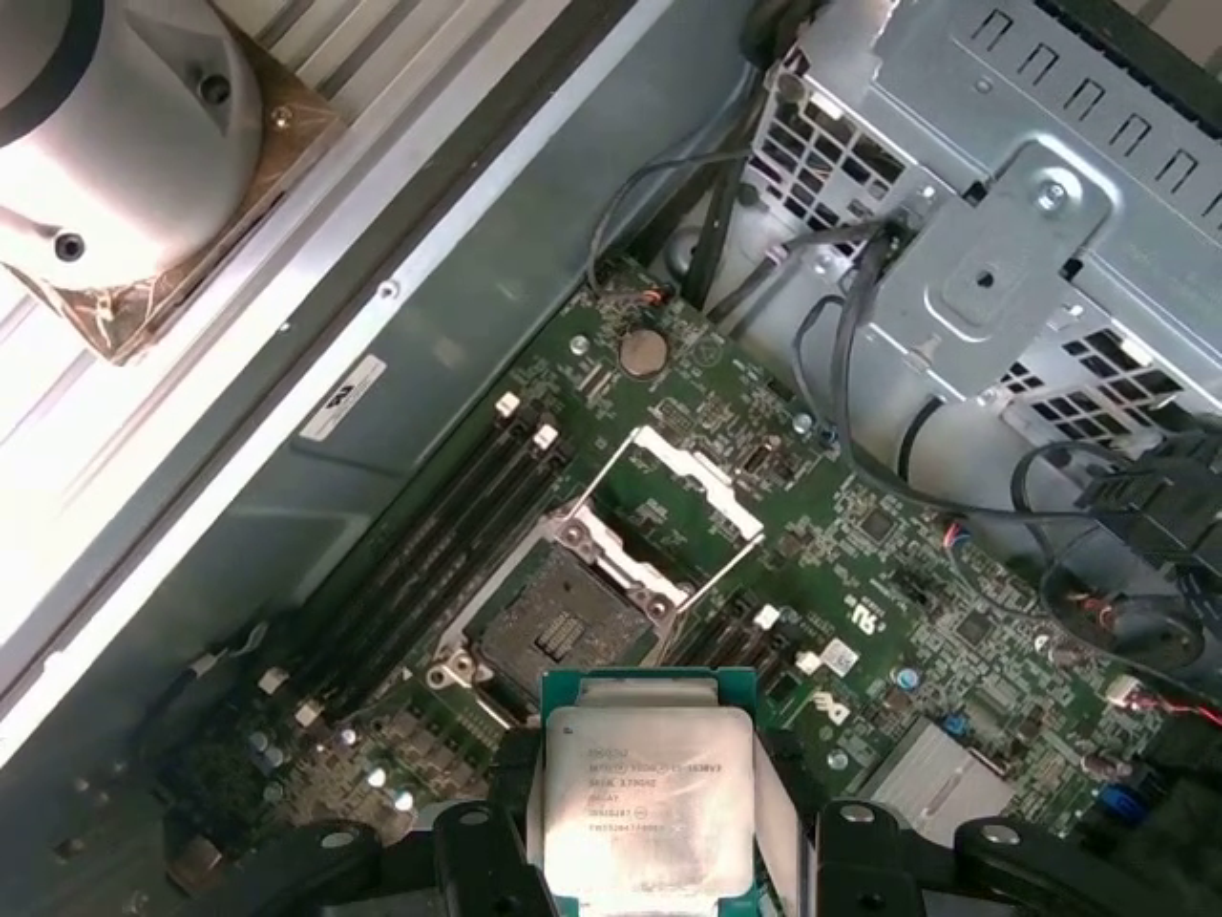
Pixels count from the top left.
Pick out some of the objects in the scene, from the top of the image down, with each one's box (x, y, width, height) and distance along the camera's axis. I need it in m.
1. black cable: [680, 73, 88, 236]; 0.337 m
2. black cable: [706, 222, 176, 103]; 0.340 m
3. green motherboard: [160, 267, 999, 587]; 0.322 m
4. black cable: [895, 395, 50, 86]; 0.324 m
5. black RAM slot: [296, 418, 235, 275]; 0.321 m
6. black RAM slot: [317, 441, 216, 256]; 0.321 m
7. black cable: [1010, 441, 122, 124]; 0.308 m
8. black RAM slot: [334, 451, 227, 265]; 0.320 m
9. black cable: [1037, 527, 177, 178]; 0.308 m
10. black RAM slot: [708, 621, 37, 48]; 0.311 m
11. black RAM slot: [670, 621, 50, 46]; 0.312 m
12. black RAM slot: [756, 655, 29, 40]; 0.309 m
13. metal CPU socket: [544, 707, 210, 206]; 0.155 m
14. silver metal heatsink: [863, 720, 151, 126]; 0.301 m

